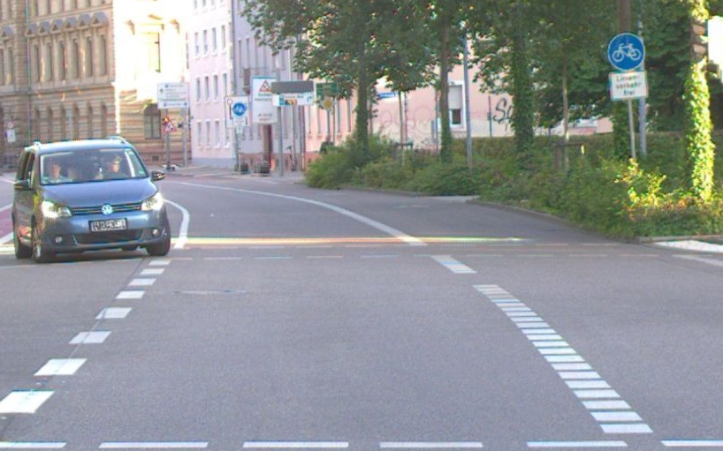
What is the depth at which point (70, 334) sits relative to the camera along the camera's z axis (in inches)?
944

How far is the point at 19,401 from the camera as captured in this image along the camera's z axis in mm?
18032

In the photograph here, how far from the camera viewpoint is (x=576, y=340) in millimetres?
22421

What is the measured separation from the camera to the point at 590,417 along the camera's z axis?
16.8 m

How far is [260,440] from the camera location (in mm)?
15568

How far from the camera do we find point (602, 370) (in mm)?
19922

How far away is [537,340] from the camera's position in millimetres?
22564

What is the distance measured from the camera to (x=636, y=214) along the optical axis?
154 feet
